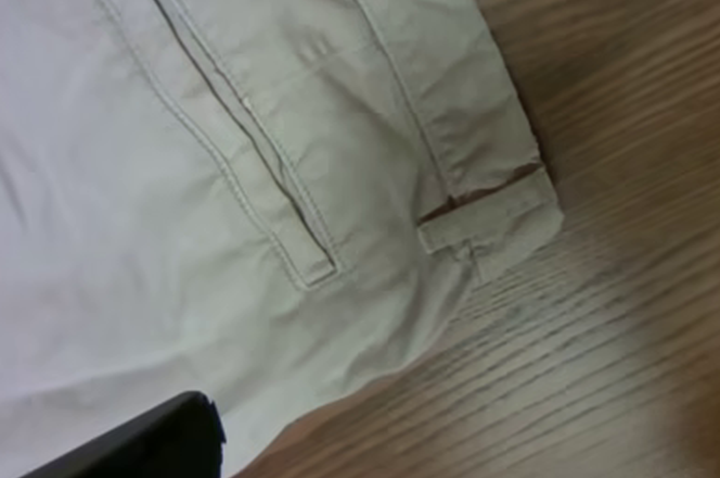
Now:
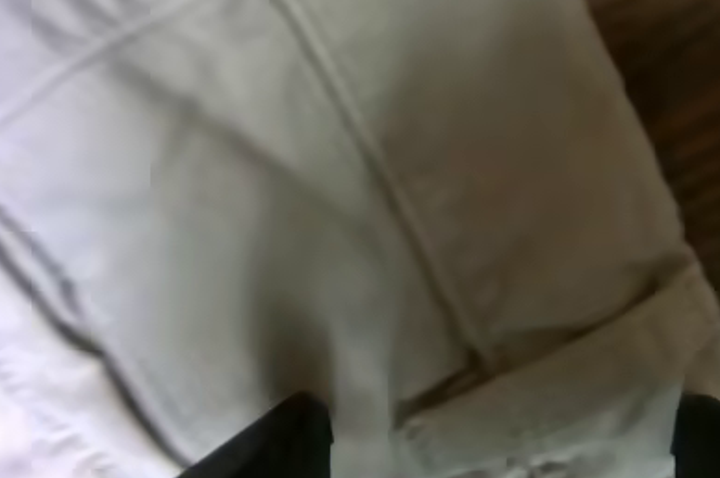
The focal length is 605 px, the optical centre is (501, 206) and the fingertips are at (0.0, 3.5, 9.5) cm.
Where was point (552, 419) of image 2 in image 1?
[481, 226]
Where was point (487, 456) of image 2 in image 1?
[454, 240]
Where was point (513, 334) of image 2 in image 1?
[466, 191]
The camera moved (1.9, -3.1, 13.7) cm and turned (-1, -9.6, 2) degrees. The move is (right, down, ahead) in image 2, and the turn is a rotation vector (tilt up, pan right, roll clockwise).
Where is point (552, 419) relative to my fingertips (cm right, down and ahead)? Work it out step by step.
In image 1: (481, 226)
Lens distortion: small
Without the rotation = (481, 226) rotated by (1, 9.6, -2) degrees = (583, 214)
Disparity in y = 214 - 419 = -205 px
Pixels from centre = 214 - 206 = 8 px
Depth = (focal length × move down - pixels from centre × move ahead) / disparity = (605 × (-3.1) - 8 × 13.7) / (-205) = (-1875.5 - 109.6) / (-205) = -1985.1 / (-205) = 9.7 cm
Right of the camera = (x - centre x) × depth / focal length = (552 - 501) × 9.7 / 605 = 0.8 cm
Down from the camera = (y - centre y) × depth / focal length = (419 - 206) × 9.7 / 605 = 3.4 cm
Offset = (right, down, depth) - fingertips = (0.8, 3.4, 9.7) - (0.0, 3.5, 9.5) = (0.8, -0.1, 0.2) cm
If I closed now, would that point be between the fingertips? yes
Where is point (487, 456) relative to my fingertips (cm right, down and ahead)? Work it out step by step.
In image 1: (454, 240)
Lens distortion: small
Without the rotation = (454, 240) rotated by (1, 9.6, -2) degrees = (557, 229)
Disparity in y = 229 - 456 = -227 px
Pixels from centre = 229 - 206 = 23 px
Depth = (focal length × move down - pixels from centre × move ahead) / disparity = (605 × (-3.1) - 23 × 13.7) / (-227) = (-1875.5 - 315.1) / (-227) = -2190.6 / (-227) = 9.7 cm
Right of the camera = (x - centre x) × depth / focal length = (487 - 501) × 9.7 / 605 = -0.2 cm
Down from the camera = (y - centre y) × depth / focal length = (456 - 206) × 9.7 / 605 = 4.0 cm
Offset = (right, down, depth) - fingertips = (-0.2, 4.0, 9.7) - (0.0, 3.5, 9.5) = (-0.2, 0.5, 0.2) cm
If I closed now, would that point be between the fingertips? yes
